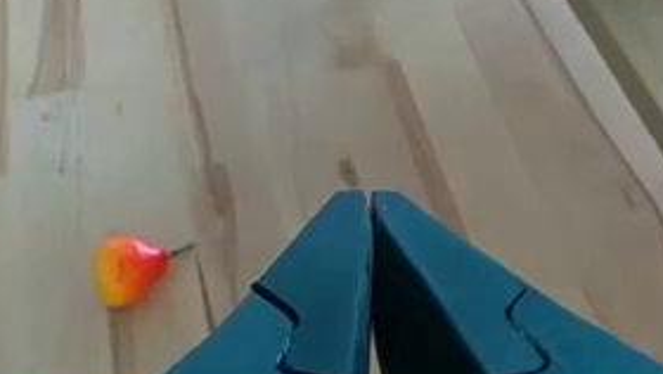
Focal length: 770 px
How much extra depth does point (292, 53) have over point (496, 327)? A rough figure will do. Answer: Point (292, 53) sits 374 mm further back.
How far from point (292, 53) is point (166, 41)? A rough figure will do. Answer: 74 mm or so.
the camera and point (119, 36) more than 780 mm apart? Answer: No.
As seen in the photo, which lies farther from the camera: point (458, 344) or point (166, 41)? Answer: I think point (166, 41).
